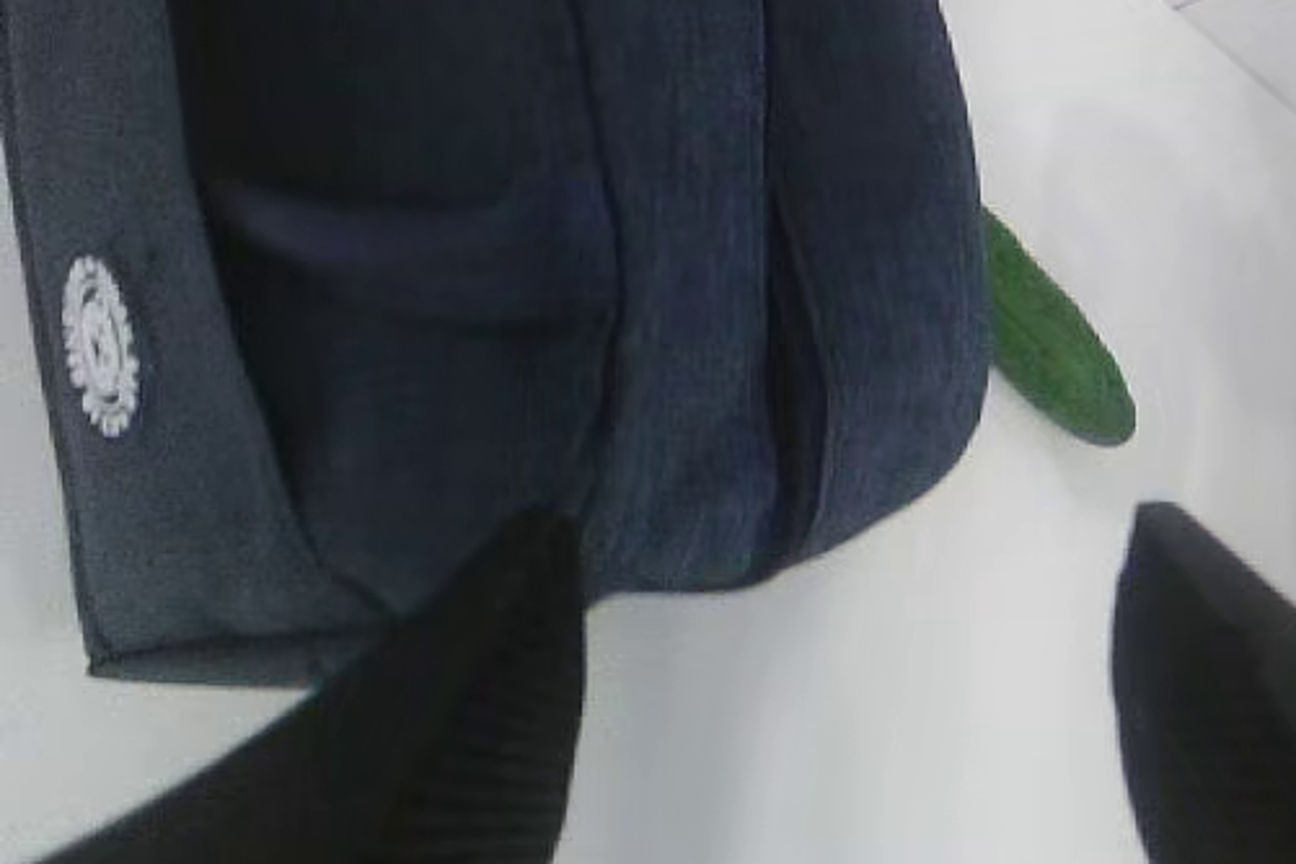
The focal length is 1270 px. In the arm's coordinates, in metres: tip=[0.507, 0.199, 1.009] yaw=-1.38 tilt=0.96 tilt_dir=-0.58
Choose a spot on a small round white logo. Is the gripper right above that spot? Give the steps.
Small round white logo: pixel (94, 314)
Where the gripper would land: (253, 595)
Error right in the image ≈ -0.020 m
Error up in the image ≈ 0.051 m
Image right, in the arm's axes = (cos(yaw), sin(yaw)) = (cos(-1.38), sin(-1.38)) = (0.190, -0.982)
Image up, in the arm's axes = (-sin(yaw), cos(yaw)) = (0.982, 0.190)
Move = error right × image right + error up × image up = -0.020 × (0.190, -0.982) + 0.051 × (0.982, 0.190) = (0.046, 0.029) m
Target = tip + move = (0.507, 0.199) + (0.046, 0.029) = (0.553, 0.228) m
Length of the move = √(0.046² + 0.029²) = 0.054 m
Lined up (within 0.02 m)? 0.054 ≥ 0.02, so no
